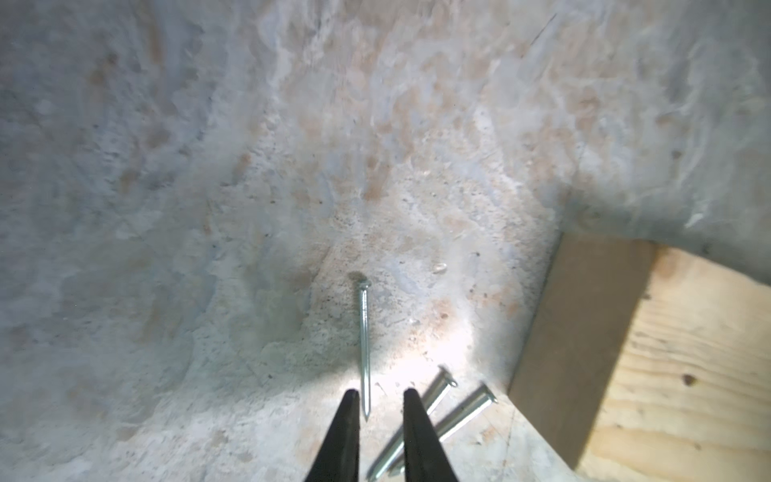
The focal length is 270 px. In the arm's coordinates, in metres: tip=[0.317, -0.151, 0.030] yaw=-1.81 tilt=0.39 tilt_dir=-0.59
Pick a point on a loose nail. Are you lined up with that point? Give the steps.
Loose nail: at (364, 342)
Spot straight below the gripper: (373, 363)
Offset right in the image ~ -0.005 m
Offset up in the image ~ 0.010 m
Image right, in the arm's axes = (cos(yaw), sin(yaw)) = (cos(-1.81), sin(-1.81)) = (-0.237, -0.972)
Image up, in the arm's axes = (-sin(yaw), cos(yaw)) = (0.972, -0.237)
Move = offset right * image right + offset up * image up = -0.005 * (-0.237, -0.972) + 0.010 * (0.972, -0.237) = (0.011, 0.002) m
New position = tip + move = (0.317, -0.151) + (0.011, 0.002) = (0.328, -0.149) m
Length of the move = sqrt(0.011**2 + 0.002**2) = 0.011 m
Lined up (within 0.02 m)? 0.011 < 0.02, so yes
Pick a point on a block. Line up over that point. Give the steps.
Block: at (667, 355)
Spot straight below the gripper: (373, 363)
Offset right in the image ~ 0.096 m
Offset up in the image ~ 0.016 m
Image right, in the arm's axes = (cos(yaw), sin(yaw)) = (cos(-1.81), sin(-1.81)) = (-0.237, -0.972)
Image up, in the arm's axes = (-sin(yaw), cos(yaw)) = (0.972, -0.237)
Move = offset right * image right + offset up * image up = 0.096 * (-0.237, -0.972) + 0.016 * (0.972, -0.237) = (-0.007, -0.097) m
New position = tip + move = (0.317, -0.151) + (-0.007, -0.097) = (0.310, -0.248) m
Length of the move = sqrt((-0.007)**2 + (-0.097)**2) = 0.097 m
Already lined up (within 0.02 m)? 0.097 >= 0.02, so no
